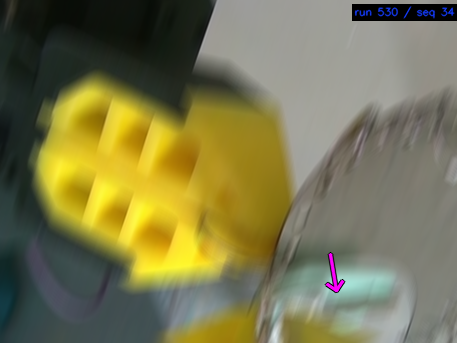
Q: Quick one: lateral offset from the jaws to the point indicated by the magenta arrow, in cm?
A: Right 1.8 cm
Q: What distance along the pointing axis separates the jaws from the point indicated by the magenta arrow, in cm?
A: 2.1 cm
